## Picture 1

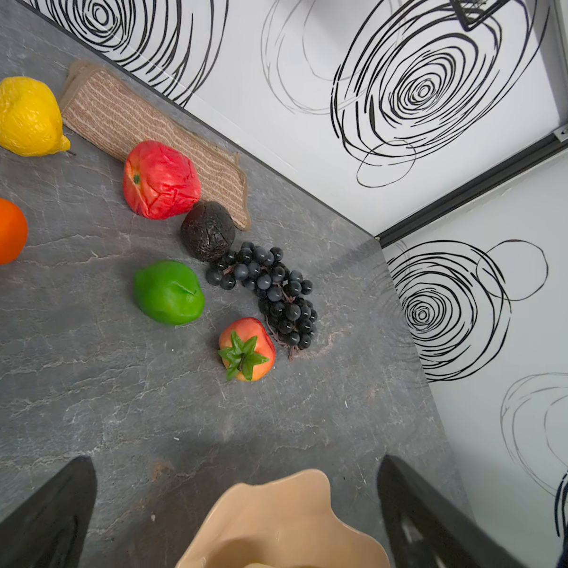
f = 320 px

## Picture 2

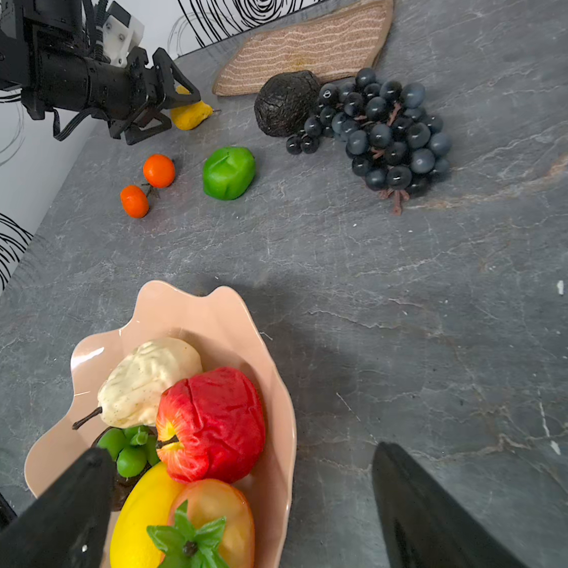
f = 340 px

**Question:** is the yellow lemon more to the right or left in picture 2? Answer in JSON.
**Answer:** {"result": "left"}

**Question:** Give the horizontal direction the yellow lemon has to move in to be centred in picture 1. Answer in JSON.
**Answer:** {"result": "right"}

